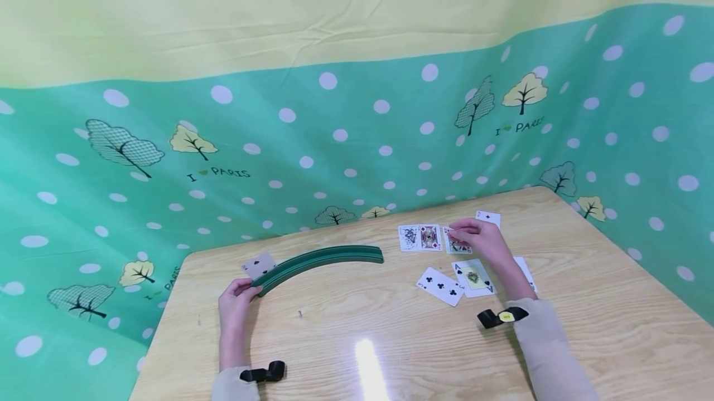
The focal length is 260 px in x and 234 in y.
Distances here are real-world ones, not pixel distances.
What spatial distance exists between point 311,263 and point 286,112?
1.148 ft

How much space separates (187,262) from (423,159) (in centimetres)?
64.7

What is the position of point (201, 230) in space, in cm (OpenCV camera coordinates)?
(-38.8, 8.0, 63.0)

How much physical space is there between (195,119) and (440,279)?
0.556m

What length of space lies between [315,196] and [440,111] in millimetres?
314

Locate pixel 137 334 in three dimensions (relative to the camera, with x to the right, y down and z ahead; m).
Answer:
(-0.527, 0.350, 0.612)

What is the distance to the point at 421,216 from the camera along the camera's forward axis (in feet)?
2.279

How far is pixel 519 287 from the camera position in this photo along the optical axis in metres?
0.410

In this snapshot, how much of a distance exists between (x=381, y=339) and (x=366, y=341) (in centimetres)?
2.6

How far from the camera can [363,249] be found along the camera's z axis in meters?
0.577

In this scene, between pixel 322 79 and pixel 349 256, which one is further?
pixel 349 256

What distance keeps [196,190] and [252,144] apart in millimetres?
178

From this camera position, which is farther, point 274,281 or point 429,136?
point 274,281

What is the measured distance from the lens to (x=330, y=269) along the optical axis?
587 mm

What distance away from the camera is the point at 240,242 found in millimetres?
689

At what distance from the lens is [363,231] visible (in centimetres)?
67.6

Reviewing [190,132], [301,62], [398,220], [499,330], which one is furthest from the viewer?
[398,220]

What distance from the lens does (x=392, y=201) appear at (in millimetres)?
646

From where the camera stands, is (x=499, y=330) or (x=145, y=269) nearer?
(x=499, y=330)

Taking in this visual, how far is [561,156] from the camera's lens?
0.641 m

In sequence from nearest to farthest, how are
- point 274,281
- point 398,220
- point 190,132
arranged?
point 190,132 → point 274,281 → point 398,220

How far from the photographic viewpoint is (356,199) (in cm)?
61.2

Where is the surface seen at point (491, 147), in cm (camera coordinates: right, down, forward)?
(28.5, -12.8, 56.5)
